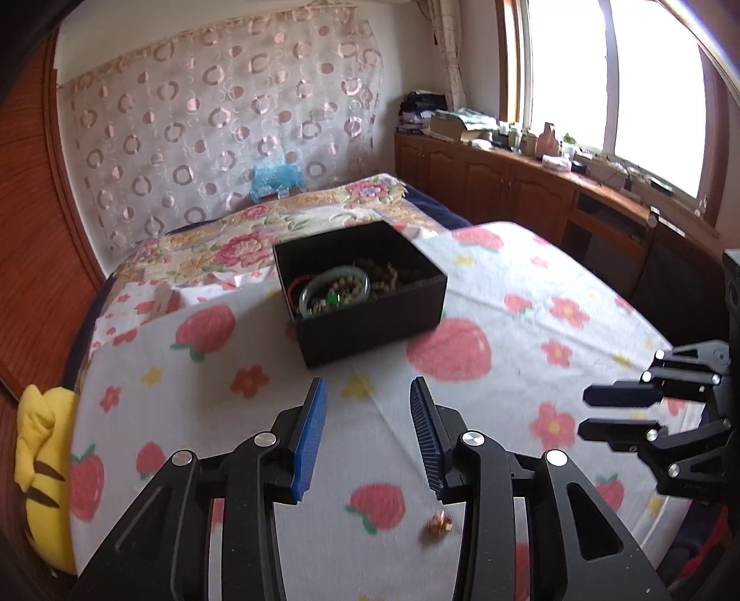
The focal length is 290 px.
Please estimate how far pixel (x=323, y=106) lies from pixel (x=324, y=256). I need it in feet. 6 feet
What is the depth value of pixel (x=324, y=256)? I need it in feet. 1 foot
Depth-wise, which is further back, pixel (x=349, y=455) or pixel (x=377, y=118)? pixel (x=377, y=118)
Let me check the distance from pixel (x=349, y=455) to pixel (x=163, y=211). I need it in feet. 7 feet
